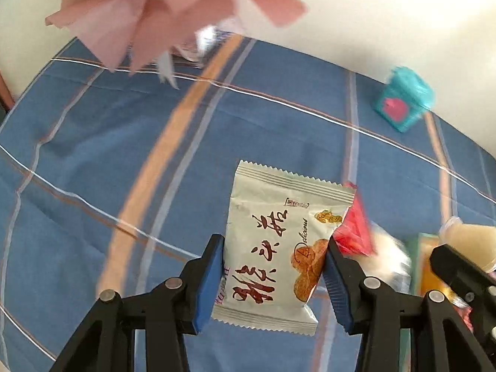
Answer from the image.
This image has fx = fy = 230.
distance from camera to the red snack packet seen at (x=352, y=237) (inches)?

I'd say 7.6 in.

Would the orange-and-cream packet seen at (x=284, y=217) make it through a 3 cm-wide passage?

no

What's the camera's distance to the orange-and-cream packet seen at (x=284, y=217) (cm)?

10.6 cm or so.

